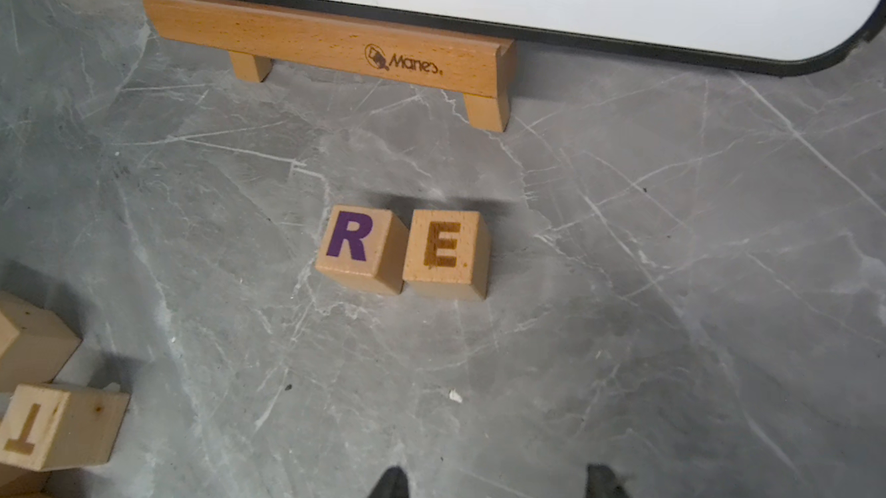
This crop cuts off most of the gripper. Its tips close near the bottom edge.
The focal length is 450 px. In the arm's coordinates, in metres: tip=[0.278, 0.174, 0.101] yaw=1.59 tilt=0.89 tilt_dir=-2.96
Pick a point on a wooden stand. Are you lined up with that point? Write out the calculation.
Wooden stand: at (464, 62)
Spot straight below the gripper: (527, 472)
Offset right in the image ~ -0.014 m
Offset up in the image ~ 0.139 m
Image right, in the arm's axes = (cos(yaw), sin(yaw)) = (cos(1.59), sin(1.59)) = (-0.019, 1.000)
Image up, in the arm's axes = (-sin(yaw), cos(yaw)) = (-1.000, -0.019)
Move = offset right * image right + offset up * image up = -0.014 * (-0.019, 1.000) + 0.139 * (-1.000, -0.019) = (-0.139, -0.017) m
Goal = tip + move = (0.278, 0.174) + (-0.139, -0.017) = (0.139, 0.157) m
Length of the move = sqrt((-0.139)**2 + (-0.017)**2) = 0.140 m
Lined up (within 0.02 m)? 0.140 >= 0.02, so no
